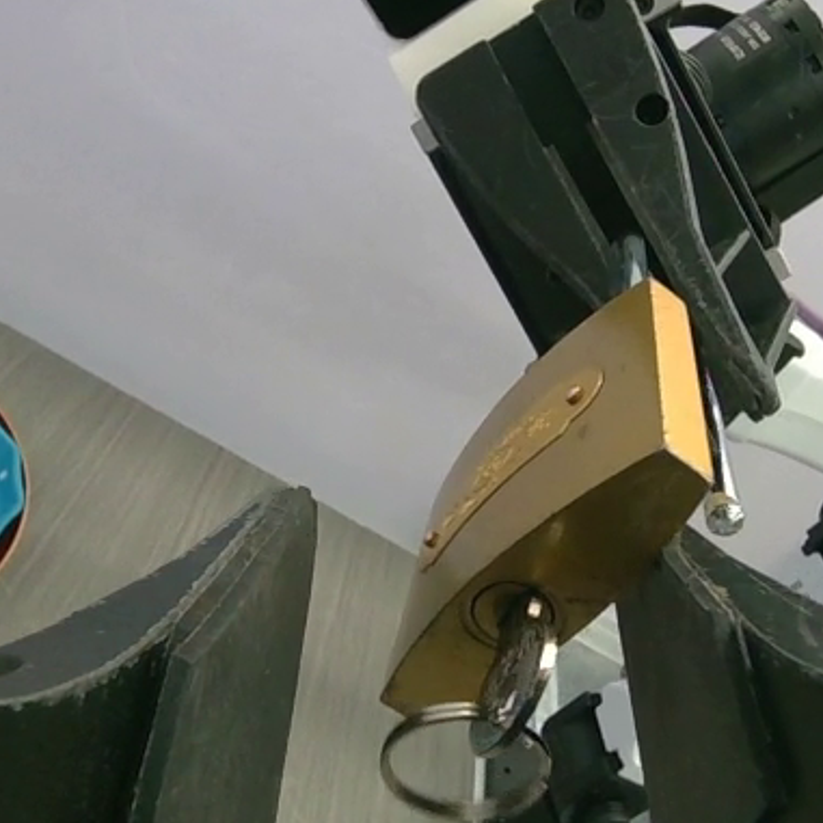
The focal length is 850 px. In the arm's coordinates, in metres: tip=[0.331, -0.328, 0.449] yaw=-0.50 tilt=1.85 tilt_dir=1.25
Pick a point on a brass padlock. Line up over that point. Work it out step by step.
Brass padlock: at (577, 480)
Going straight down, the gripper lands at: (462, 503)
Gap right in the picture ≈ 0.001 m
Gap up in the picture ≈ -0.023 m (measured in the arm's xy plane; from this camera angle, the point appears above the landing spot)
Picture right, in the arm's axes = (cos(yaw), sin(yaw)) = (cos(-0.50), sin(-0.50)) = (0.878, -0.479)
Picture up, in the arm's axes = (-sin(yaw), cos(yaw)) = (0.479, 0.878)
Move = gap right × picture right + gap up × picture up = 0.001 × (0.878, -0.479) + (-0.023) × (0.479, 0.878) = (-0.010, -0.021) m
Goal = tip + move = (0.331, -0.328) + (-0.010, -0.021) = (0.321, -0.349) m
Length of the move = √((-0.010)² + (-0.021)²) = 0.023 m
Already lined up (within 0.02 m)? 0.023 ≥ 0.02, so no
